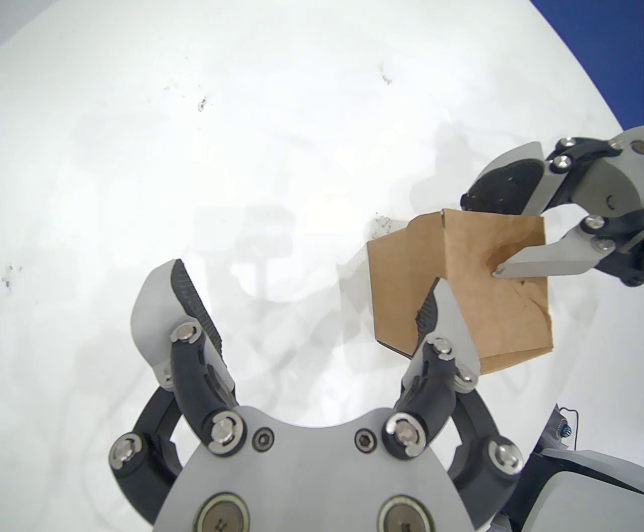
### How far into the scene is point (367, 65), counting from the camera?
About 20.4 centimetres.

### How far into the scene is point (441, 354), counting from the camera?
About 7.8 centimetres.

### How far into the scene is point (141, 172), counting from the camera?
About 15.7 centimetres.

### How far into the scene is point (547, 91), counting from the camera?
About 26.4 centimetres.

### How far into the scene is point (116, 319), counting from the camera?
About 14.9 centimetres.

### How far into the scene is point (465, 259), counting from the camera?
About 12.4 centimetres.

